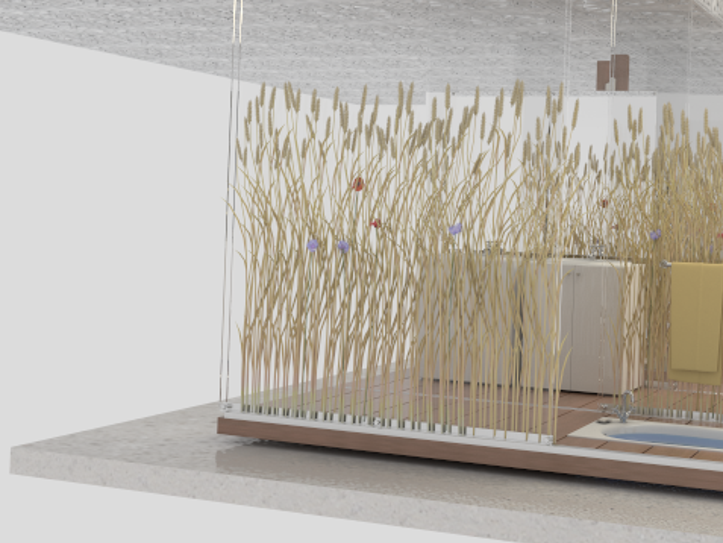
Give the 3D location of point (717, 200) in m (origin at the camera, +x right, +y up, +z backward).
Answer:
(1.93, 0.38, -7.21)

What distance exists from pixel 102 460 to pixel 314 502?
1152mm

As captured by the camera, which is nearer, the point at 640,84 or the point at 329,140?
the point at 329,140

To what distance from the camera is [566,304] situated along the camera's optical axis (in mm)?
8285

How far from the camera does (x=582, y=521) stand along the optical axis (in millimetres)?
5594

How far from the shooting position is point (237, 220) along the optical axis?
23.0 feet

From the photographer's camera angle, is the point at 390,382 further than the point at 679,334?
No

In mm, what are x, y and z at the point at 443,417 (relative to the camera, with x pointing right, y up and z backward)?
(399, -709, -6567)

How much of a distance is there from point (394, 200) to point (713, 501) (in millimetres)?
2066

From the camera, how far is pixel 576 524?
18.4 feet

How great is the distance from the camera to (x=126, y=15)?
40.6 ft

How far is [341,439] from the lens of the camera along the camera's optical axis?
6.82 metres

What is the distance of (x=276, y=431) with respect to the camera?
6978 millimetres

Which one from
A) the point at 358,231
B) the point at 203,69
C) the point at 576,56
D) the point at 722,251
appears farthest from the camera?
the point at 203,69

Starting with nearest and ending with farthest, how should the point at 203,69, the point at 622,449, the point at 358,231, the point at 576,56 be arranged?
the point at 622,449, the point at 358,231, the point at 576,56, the point at 203,69

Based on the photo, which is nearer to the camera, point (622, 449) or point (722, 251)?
point (622, 449)

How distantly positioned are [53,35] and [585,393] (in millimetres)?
8190

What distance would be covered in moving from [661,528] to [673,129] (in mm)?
2625

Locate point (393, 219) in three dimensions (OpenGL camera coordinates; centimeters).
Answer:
(16, 26, -665)

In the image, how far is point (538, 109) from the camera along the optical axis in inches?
249

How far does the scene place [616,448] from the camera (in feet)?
20.9

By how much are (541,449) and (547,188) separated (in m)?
1.23

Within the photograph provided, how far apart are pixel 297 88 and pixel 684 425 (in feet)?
8.82
